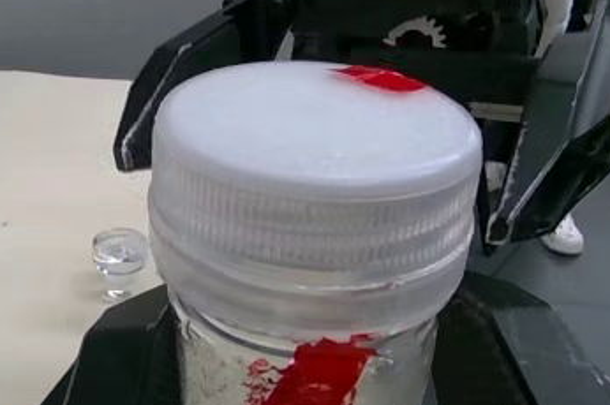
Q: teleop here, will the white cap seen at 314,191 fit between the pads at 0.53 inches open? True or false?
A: false
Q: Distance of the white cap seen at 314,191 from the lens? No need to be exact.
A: 6 centimetres
